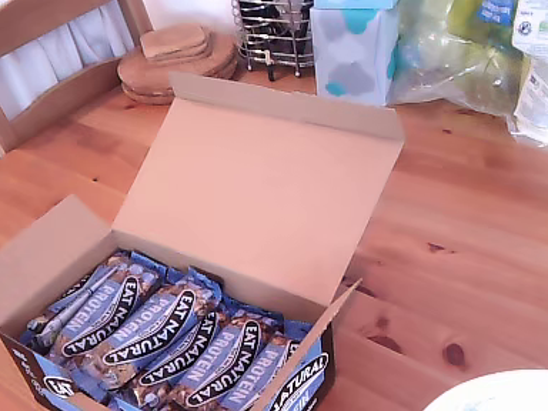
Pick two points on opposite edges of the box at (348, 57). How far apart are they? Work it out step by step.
True size ~ 10.4 cm
Endpoints: (314, 57), (394, 57)
Size in the image = 394 - 314 = 80 px
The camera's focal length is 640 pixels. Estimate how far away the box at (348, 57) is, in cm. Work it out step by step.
Distance = focal length * true size / size in the image = 640 * 10.4 / 80 = 83.2 cm
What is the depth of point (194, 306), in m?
0.52
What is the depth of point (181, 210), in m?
0.57
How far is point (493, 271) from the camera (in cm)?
59.5
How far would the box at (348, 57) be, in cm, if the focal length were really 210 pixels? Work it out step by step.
Distance = focal length * true size / size in the image = 210 * 10.4 / 80 = 27.3 cm
